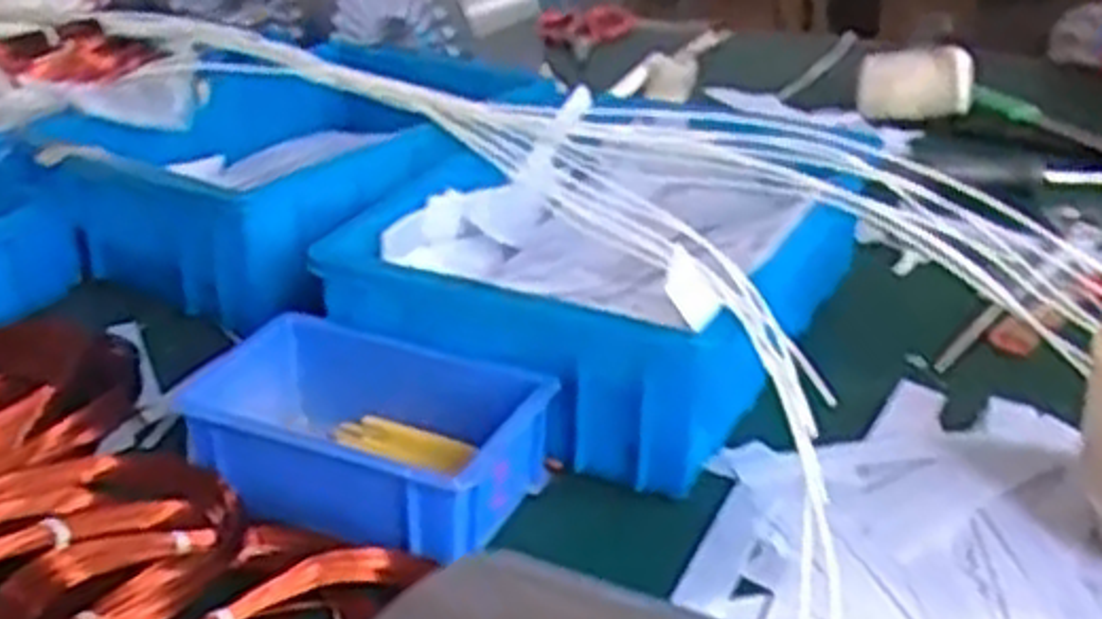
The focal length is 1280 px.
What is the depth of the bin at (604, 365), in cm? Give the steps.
Edges: (308, 250), (807, 326)
Real size ≈ 25.9 cm
Size in the image = √((807 − 308)² + (326 − 250)²) = 505 px
Distance from the camera = focal length × real size / size in the image = 1280 × 25.9 / 505 = 65.6 cm
